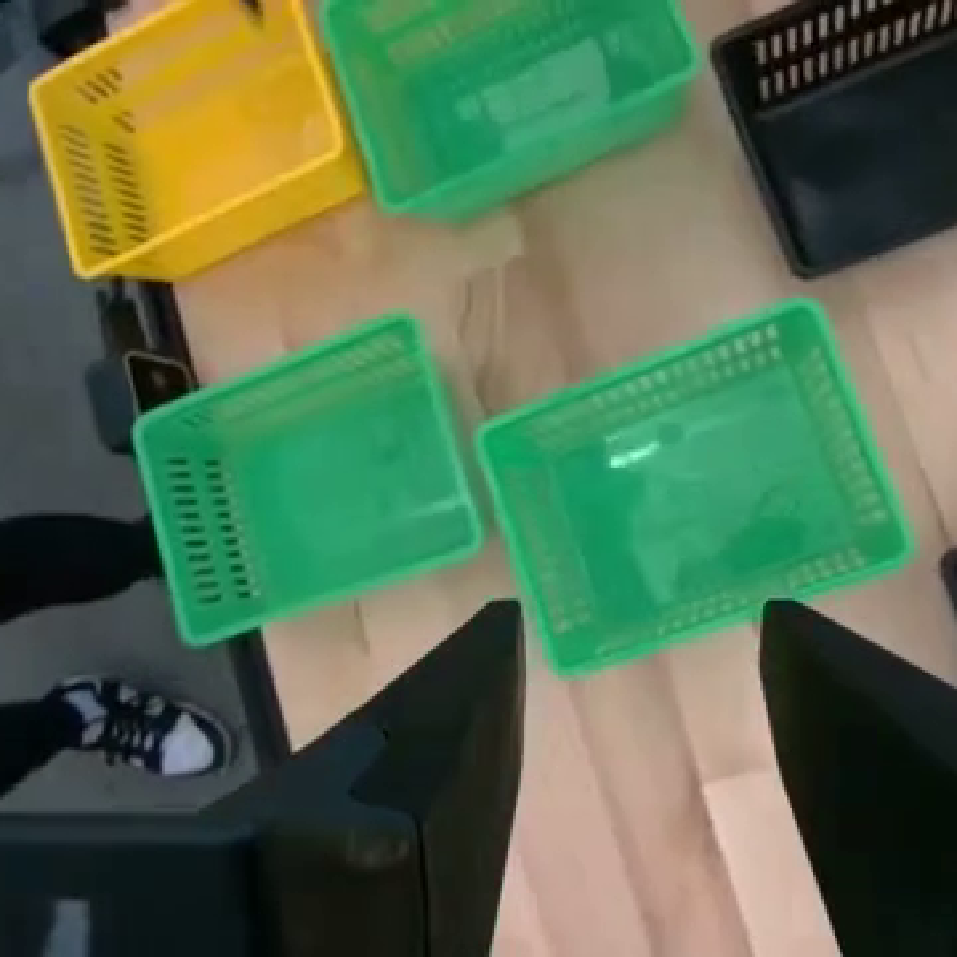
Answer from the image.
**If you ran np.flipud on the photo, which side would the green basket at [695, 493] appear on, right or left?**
right

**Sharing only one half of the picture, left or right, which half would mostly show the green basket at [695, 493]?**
right

